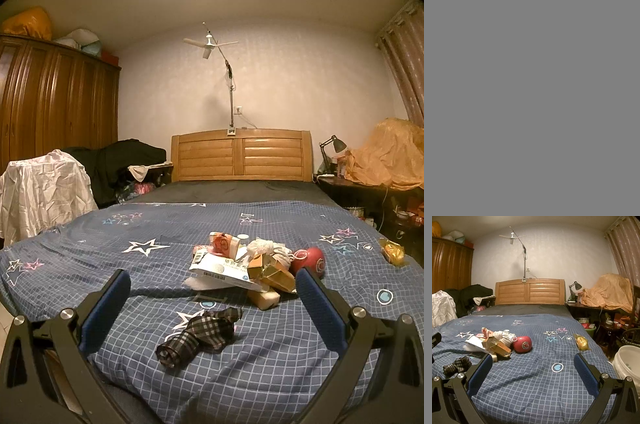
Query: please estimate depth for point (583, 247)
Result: I'd say 1.58 m.
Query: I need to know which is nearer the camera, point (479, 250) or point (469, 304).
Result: Point (469, 304) is nearer.
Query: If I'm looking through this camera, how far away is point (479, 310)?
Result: It's 1.64 m away.
